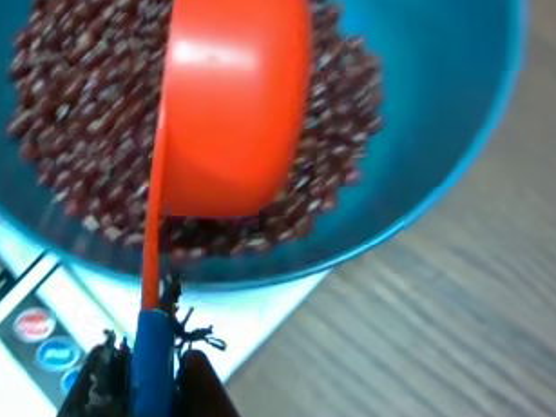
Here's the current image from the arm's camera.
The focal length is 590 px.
closer to viewer the orange-red scoop at 225,93 vs the surface at 279,213:
the orange-red scoop at 225,93
closer to camera (the surface at 46,325 vs the blue bowl at 444,111):
the blue bowl at 444,111
proximity winner the surface at 241,140 vs the surface at 346,4:
the surface at 241,140
distance camera to the surface at 212,176:
137 millimetres
depth to the surface at 26,349:
214 millimetres
estimated depth of the surface at 330,225:
195 millimetres
direct distance the surface at 279,213–the orange-red scoop at 225,93:
73 millimetres
